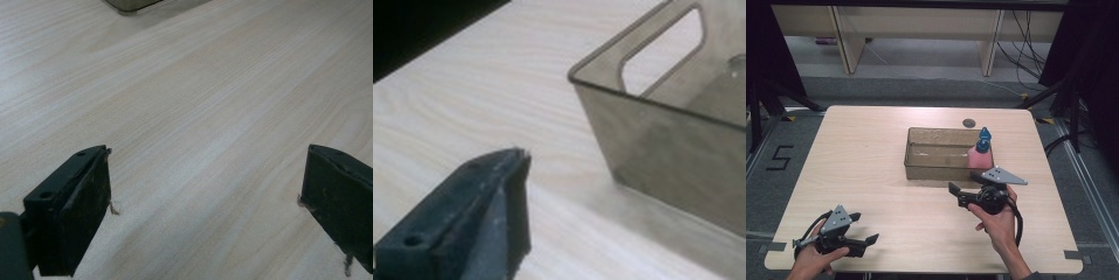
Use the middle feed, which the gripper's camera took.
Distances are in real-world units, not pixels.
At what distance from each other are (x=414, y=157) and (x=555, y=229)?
16.3 cm

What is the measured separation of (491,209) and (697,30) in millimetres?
366

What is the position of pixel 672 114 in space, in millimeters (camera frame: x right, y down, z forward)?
(49, -11, 207)

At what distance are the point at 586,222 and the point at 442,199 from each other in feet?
0.688

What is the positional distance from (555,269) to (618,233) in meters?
0.038

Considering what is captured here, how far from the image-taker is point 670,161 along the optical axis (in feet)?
0.776

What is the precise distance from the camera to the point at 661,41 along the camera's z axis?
418 millimetres

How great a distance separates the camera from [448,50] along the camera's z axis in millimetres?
556

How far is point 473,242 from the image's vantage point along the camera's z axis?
0.078 metres

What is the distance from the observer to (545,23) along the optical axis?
1.736 ft

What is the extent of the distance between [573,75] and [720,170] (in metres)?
0.094

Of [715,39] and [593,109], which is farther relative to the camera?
[715,39]

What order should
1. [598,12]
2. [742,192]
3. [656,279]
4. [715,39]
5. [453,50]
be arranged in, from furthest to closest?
[453,50] > [598,12] > [715,39] > [656,279] > [742,192]

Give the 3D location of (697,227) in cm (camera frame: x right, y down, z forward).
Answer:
(7.3, 4.6, 25.2)

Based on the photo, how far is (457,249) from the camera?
7.4cm

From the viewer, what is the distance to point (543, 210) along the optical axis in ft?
1.003

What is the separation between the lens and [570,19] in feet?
1.703

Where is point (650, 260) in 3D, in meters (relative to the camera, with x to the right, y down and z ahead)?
(0.046, 0.062, 0.247)

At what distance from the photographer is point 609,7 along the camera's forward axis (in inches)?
20.06

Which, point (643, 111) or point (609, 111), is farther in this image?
point (609, 111)

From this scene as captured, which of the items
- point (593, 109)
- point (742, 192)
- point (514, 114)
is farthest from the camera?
point (514, 114)

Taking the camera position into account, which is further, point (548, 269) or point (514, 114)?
point (514, 114)
